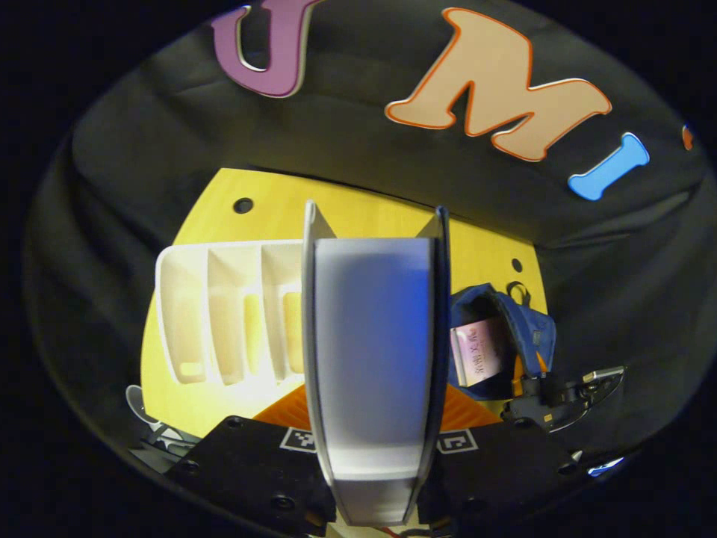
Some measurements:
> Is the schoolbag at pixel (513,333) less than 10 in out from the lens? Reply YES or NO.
NO.
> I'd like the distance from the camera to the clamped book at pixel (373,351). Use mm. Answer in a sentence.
The camera is separated from the clamped book at pixel (373,351) by 68 mm.
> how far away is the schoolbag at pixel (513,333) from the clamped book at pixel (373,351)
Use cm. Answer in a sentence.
The vector from the clamped book at pixel (373,351) to the schoolbag at pixel (513,333) has a length of 41.6 cm.
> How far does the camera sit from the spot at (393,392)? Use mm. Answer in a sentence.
In this image, the depth of the spot at (393,392) is roughly 66 mm.
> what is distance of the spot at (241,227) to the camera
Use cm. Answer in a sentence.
From the lens, the spot at (241,227) is about 51.4 cm away.
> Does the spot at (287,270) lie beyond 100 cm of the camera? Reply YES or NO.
NO.
